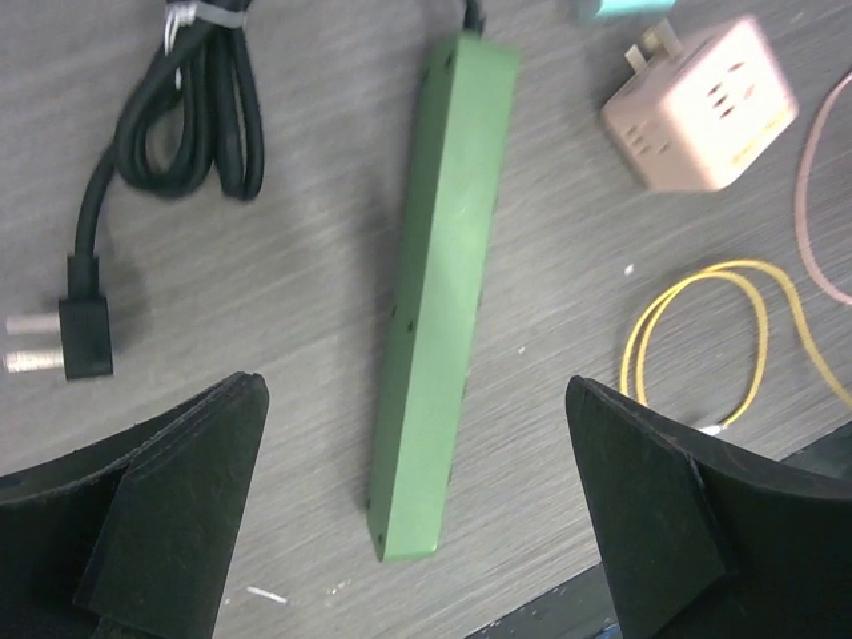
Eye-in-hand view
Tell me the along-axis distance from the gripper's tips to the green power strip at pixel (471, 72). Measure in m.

About 0.131m.

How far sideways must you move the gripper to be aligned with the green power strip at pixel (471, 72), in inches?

0.9in right.

